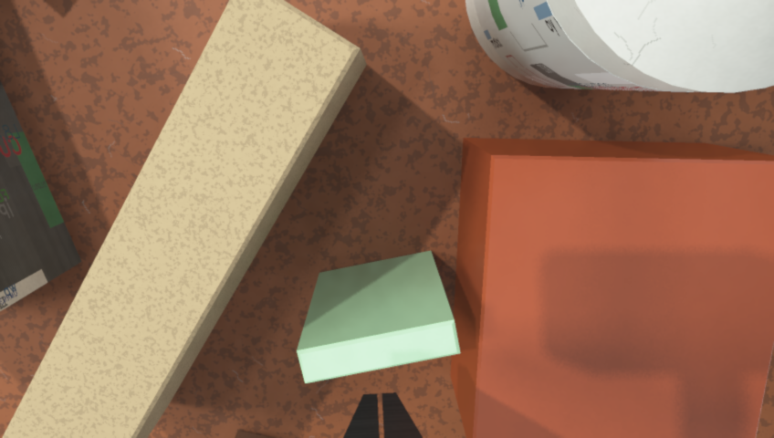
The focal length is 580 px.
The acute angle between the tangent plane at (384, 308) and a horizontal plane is 90 deg.
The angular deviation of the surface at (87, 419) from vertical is 90 deg.
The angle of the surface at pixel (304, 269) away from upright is 90 deg.
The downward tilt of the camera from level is 77 deg.
